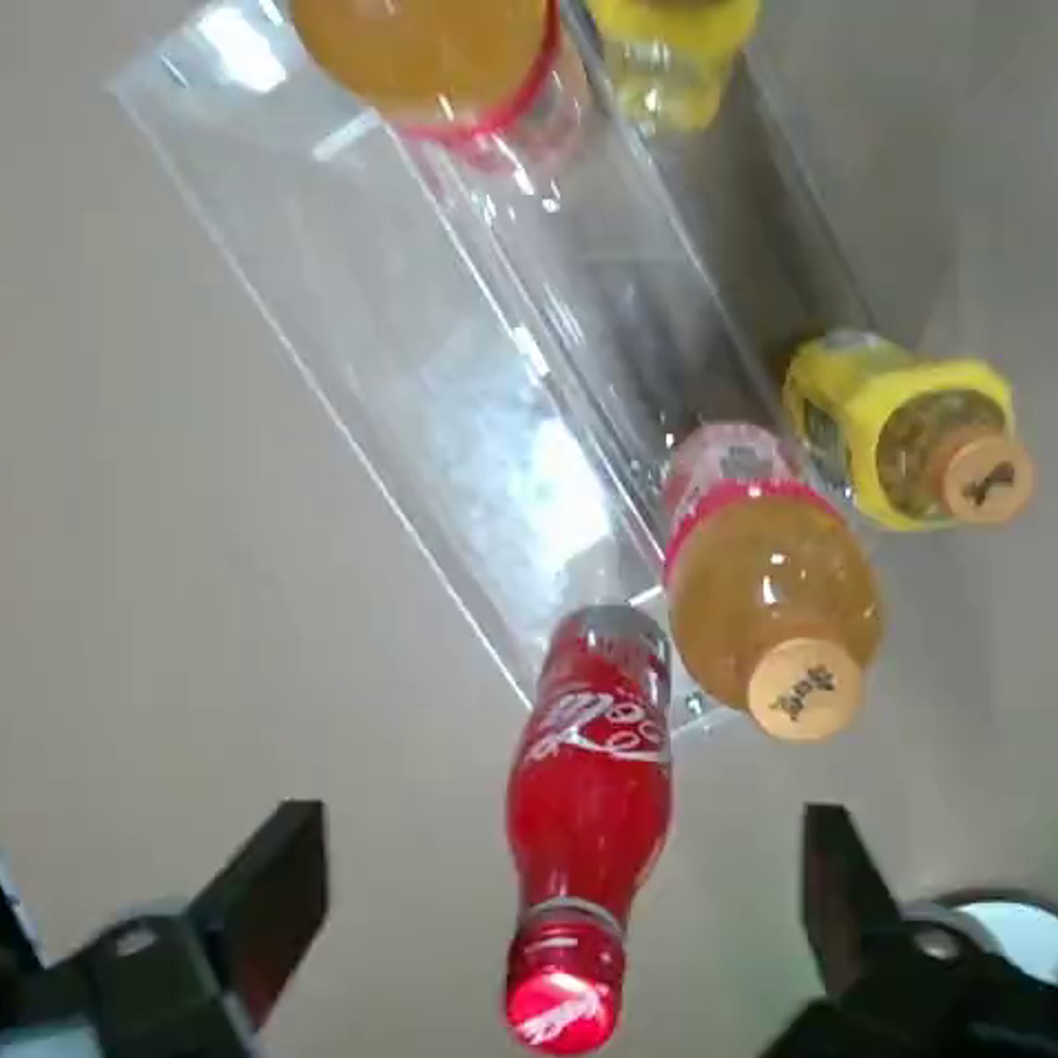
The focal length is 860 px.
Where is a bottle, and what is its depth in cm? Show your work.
Pixel: (773, 598)
Opposite edges: (665, 581), (873, 581)
Apparent size = 873 − 665 = 208 px
True size ≈ 6.3 cm
Depth = focal length × true size / apparent size = 860 × 6.3 / 208 = 26.0 cm
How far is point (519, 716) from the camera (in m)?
0.553
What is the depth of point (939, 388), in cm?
30.4
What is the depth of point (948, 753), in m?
0.545
